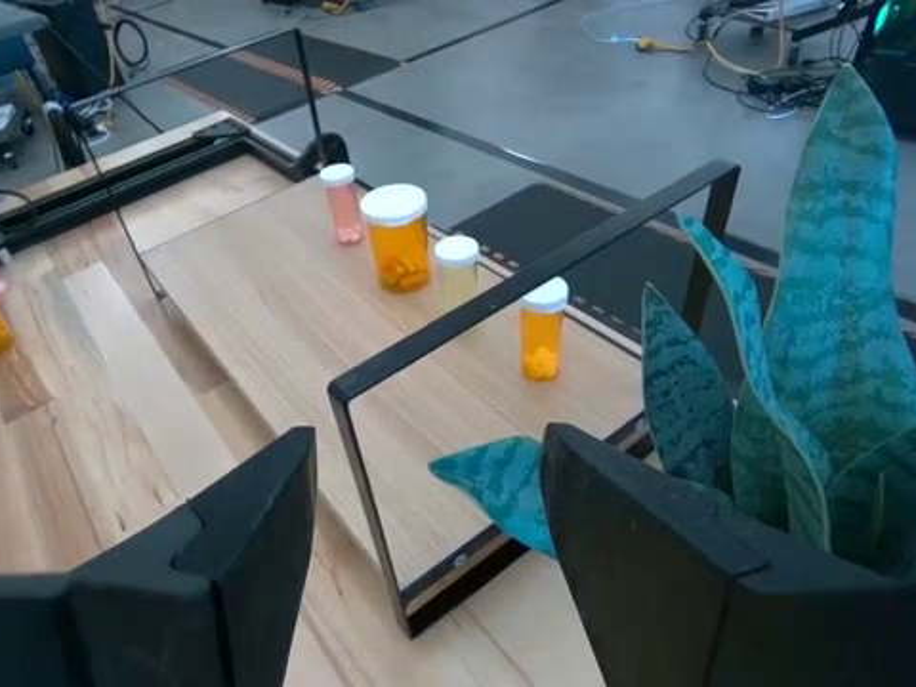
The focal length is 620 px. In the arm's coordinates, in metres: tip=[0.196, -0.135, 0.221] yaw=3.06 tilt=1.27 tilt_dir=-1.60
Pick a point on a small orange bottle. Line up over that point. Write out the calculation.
Small orange bottle: at (542, 317)
Going straight down, the gripper lands: below the picture
Gap right in the picture ≈ 0.062 m
Gap up in the picture ≈ 0.205 m
Picture right, in the arm's axes = (cos(yaw), sin(yaw)) = (cos(3.06), sin(3.06)) = (-0.997, 0.082)
Picture up, in the arm's axes = (-sin(yaw), cos(yaw)) = (-0.082, -0.997)
Move = gap right × picture right + gap up × picture up = 0.062 × (-0.997, 0.082) + 0.205 × (-0.082, -0.997) = (-0.079, -0.199) m
Goal = tip + move = (0.196, -0.135) + (-0.079, -0.199) = (0.117, -0.334) m
Distance to move = √((-0.079)² + (-0.199)²) = 0.214 m
Already lined up (within 0.02 m)? 0.214 ≥ 0.02, so no
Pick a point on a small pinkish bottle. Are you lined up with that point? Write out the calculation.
Small pinkish bottle: at (338, 172)
Going straight down, the gripper lands: below the picture
Gap right in the picture ≈ -0.058 m
Gap up in the picture ≈ 0.385 m
Picture right, in the arm's axes = (cos(yaw), sin(yaw)) = (cos(3.06), sin(3.06)) = (-0.997, 0.082)
Picture up, in the arm's axes = (-sin(yaw), cos(yaw)) = (-0.082, -0.997)
Move = gap right × picture right + gap up × picture up = -0.058 × (-0.997, 0.082) + 0.385 × (-0.082, -0.997) = (0.026, -0.389) m
Goal = tip + move = (0.196, -0.135) + (0.026, -0.389) = (0.222, -0.524) m
Distance to move = √(0.026² + (-0.389)²) = 0.390 m
Lined up (within 0.02 m)? 0.390 ≥ 0.02, so no
